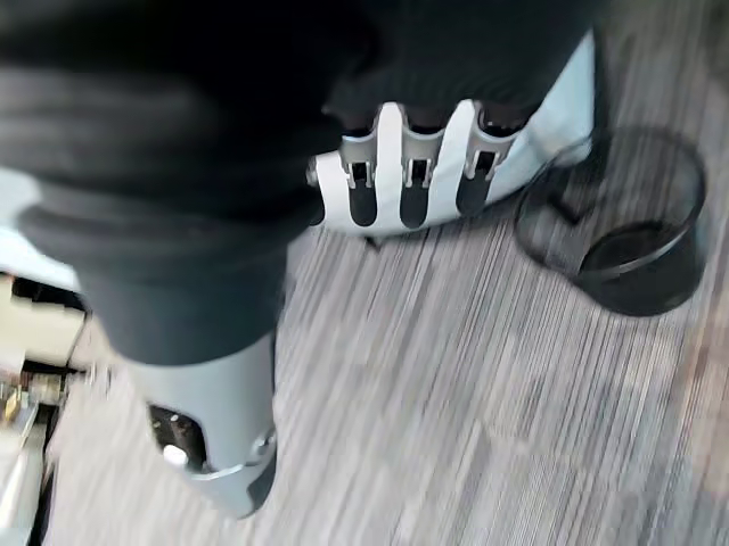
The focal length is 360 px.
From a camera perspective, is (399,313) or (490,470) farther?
(399,313)

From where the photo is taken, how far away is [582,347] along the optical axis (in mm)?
618

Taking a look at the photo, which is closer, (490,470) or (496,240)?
(490,470)

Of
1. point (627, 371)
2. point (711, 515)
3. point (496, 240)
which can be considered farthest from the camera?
point (496, 240)

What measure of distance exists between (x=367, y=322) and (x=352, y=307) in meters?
0.09

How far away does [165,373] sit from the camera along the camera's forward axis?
63 mm

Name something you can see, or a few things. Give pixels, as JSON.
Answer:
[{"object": "small bin", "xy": [625, 245]}]

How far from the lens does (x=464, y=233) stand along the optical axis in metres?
0.88

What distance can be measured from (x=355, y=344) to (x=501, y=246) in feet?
1.53

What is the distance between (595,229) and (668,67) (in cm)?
35.8

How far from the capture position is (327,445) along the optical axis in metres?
0.96

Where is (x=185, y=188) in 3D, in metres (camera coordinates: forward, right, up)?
(0.046, -0.021, 0.013)

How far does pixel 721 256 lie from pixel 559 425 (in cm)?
35.6

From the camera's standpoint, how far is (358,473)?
86.0cm

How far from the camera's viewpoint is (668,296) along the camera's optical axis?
20.11 inches

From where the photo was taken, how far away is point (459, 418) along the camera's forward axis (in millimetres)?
729

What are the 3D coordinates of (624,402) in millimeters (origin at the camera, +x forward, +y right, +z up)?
(551, 430, -175)

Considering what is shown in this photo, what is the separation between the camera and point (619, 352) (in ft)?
1.90
